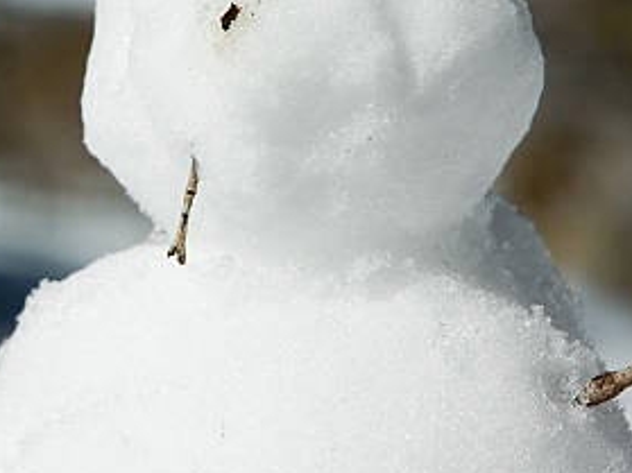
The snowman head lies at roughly 17.3 inches from the camera.
